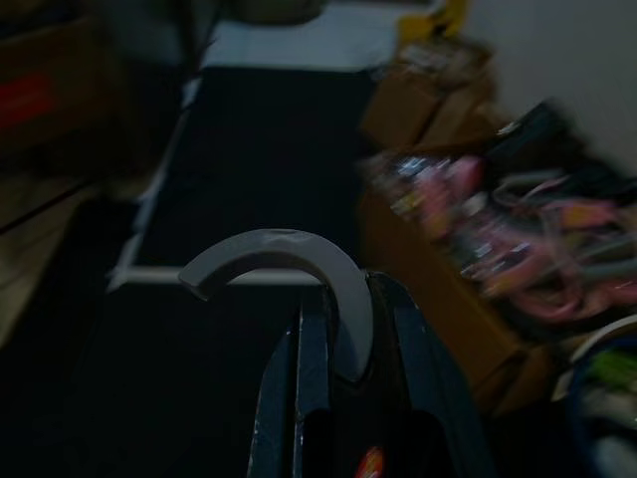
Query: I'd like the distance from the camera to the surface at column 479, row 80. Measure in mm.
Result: About 1220mm
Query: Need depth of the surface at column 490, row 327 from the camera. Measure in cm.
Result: About 63cm
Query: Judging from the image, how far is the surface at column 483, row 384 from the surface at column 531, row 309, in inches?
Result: About 6in
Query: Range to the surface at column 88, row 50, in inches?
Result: About 31in
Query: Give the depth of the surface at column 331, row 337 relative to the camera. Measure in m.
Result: About 0.08m
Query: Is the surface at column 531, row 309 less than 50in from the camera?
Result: Yes
